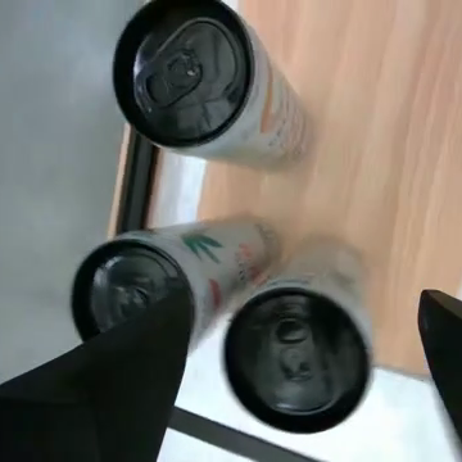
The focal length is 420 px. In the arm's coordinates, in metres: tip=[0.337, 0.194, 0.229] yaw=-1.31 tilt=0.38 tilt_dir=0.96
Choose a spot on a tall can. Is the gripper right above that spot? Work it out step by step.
Tall can: at (300, 331)
Going straight down, the gripper lands at: (321, 279)
Gap right in the image ≈ -0.007 m
Gap up in the image ≈ -0.018 m
Image right, in the arm's axes = (cos(yaw), sin(yaw)) = (cos(-1.31), sin(-1.31)) = (0.258, -0.966)
Image up, in the arm's axes = (-sin(yaw), cos(yaw)) = (0.966, 0.258)
Move = gap right * image right + gap up * image up = -0.007 * (0.258, -0.966) + (-0.018) * (0.966, 0.258) = (-0.019, 0.002) m
New position = tip + move = (0.337, 0.194) + (-0.019, 0.002) = (0.318, 0.196) m
Length of the move = sqrt((-0.019)^2 + 0.002^2) = 0.019 m
Lined up (within 0.02 m)? 0.019 < 0.02, so yes
